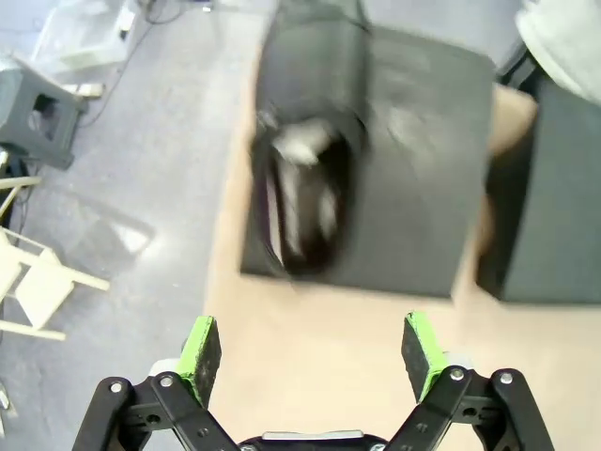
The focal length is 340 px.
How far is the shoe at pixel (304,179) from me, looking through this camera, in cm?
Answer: 22.7cm
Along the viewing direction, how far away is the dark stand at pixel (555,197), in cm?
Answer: 28.1cm
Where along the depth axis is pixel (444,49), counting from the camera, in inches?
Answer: 10.2in
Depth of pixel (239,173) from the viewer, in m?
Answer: 0.374m
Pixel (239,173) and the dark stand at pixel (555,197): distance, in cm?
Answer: 34.7cm
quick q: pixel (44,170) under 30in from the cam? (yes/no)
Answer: no
